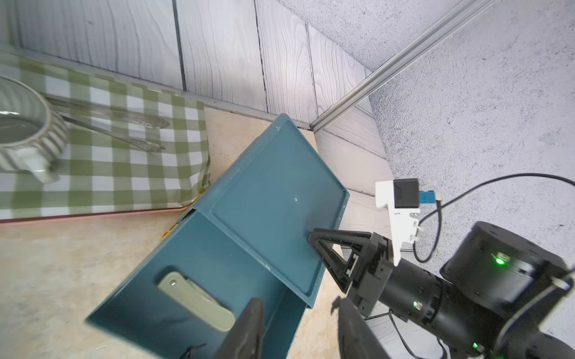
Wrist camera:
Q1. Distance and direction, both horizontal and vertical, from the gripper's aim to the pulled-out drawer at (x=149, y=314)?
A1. 149 millimeters to the left, 113 millimeters down

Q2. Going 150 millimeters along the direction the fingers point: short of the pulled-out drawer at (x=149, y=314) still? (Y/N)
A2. N

